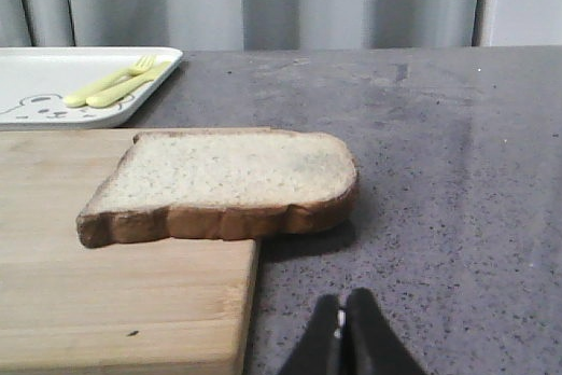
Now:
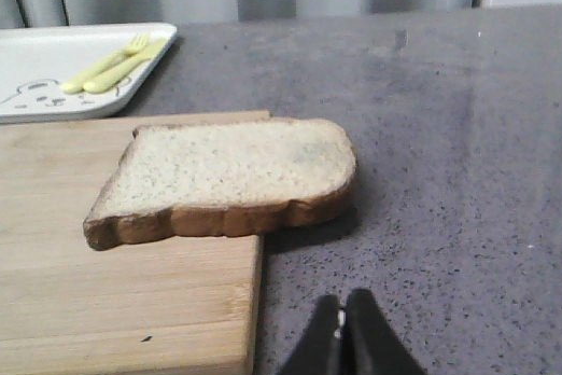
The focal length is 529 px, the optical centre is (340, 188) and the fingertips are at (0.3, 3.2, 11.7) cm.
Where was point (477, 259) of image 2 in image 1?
[478, 274]
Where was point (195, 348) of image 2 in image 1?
[183, 344]
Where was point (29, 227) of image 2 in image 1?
[21, 224]
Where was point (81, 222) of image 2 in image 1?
[74, 218]
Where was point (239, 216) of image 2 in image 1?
[237, 218]
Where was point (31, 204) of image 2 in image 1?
[25, 202]
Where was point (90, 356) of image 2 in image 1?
[72, 347]
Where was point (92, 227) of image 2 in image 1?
[85, 222]
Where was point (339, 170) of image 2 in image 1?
[340, 179]
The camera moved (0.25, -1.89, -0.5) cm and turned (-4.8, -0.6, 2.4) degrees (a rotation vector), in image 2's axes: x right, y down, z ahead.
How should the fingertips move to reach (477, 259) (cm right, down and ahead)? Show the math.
Same point in image 1: (478, 274)
Lens distortion: small
Without the rotation = (478, 274) rotated by (4.8, 0.6, -2.4) degrees = (485, 223)
Parallax in y = 223 - 259 = -36 px
Pixels from centre = 223 - 188 = 35 px
Depth = (focal length * move down - pixels from centre * move ahead) / parallax = (529 * (-1.89) - 35 * (-0.5)) / (-36) = (-999.81 - (-17.5)) / (-36) = -982.31 / (-36) = 27.3 cm
Right of the camera = (x - centre x) * depth / focal length = (477 - 340) * 27.3 / 529 = 7.1 cm
Down from the camera = (y - centre y) * depth / focal length = (259 - 188) * 27.3 / 529 = 3.7 cm
From the fingertips = (right, down, depth) - fingertips = (7.1, 3.7, 27.3) - (0.3, 3.2, 11.7) = (6.8, 0.5, 15.6) cm
Between the fingers? no
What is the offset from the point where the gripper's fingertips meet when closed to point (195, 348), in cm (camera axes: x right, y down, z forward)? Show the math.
Same point in image 1: (183, 344)
Lens distortion: small
Without the rotation = (183, 344) rotated by (4.8, 0.6, -2.4) degrees = (198, 303)
Parallax in y = 303 - 348 = -45 px
Pixels from centre = 303 - 188 = 115 px
Depth = (focal length * move down - pixels from centre * move ahead) / parallax = (529 * (-1.89) - 115 * (-0.5)) / (-45) = (-999.81 - (-57.5)) / (-45) = -942.31 / (-45) = 20.9 cm
Right of the camera = (x - centre x) * depth / focal length = (195 - 340) * 20.9 / 529 = -5.7 cm
Down from the camera = (y - centre y) * depth / focal length = (348 - 188) * 20.9 / 529 = 6.3 cm
From the fingertips = (right, down, depth) - fingertips = (-5.7, 6.3, 20.9) - (0.3, 3.2, 11.7) = (-6.0, 3.1, 9.2) cm
Between the fingers? no
